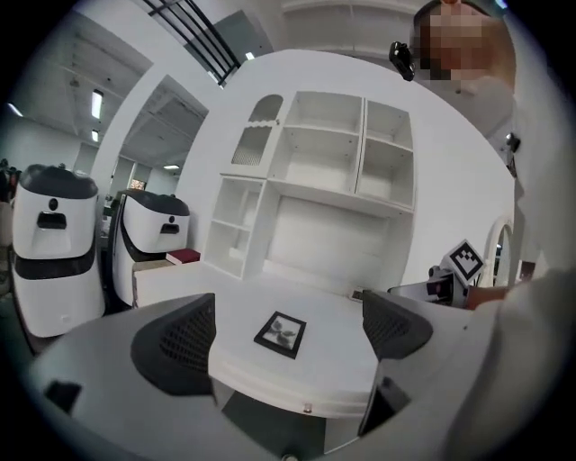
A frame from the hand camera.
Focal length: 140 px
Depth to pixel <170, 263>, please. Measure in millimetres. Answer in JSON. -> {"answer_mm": 656}
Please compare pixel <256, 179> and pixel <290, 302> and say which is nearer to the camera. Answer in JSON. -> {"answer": "pixel <290, 302>"}
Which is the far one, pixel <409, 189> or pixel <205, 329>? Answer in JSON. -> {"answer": "pixel <409, 189>"}
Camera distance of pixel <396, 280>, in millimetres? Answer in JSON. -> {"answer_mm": 502}
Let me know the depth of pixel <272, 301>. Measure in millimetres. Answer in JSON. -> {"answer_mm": 508}
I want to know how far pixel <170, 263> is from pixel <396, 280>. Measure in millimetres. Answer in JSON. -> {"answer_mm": 1220}
